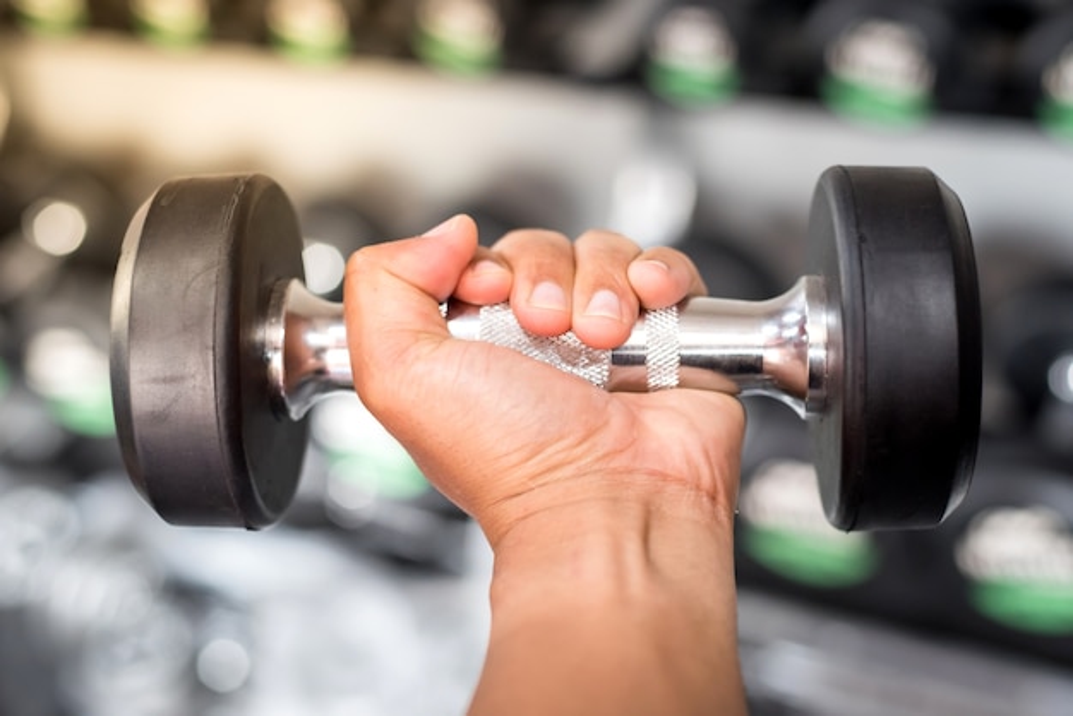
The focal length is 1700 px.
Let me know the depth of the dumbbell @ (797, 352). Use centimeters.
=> 49.1 cm
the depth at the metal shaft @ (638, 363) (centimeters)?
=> 50.4 cm
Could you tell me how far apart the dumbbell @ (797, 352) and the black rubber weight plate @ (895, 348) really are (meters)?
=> 0.033 m
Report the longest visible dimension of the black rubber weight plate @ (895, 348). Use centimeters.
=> 9.9 cm
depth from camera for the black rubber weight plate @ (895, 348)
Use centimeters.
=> 46.7 cm
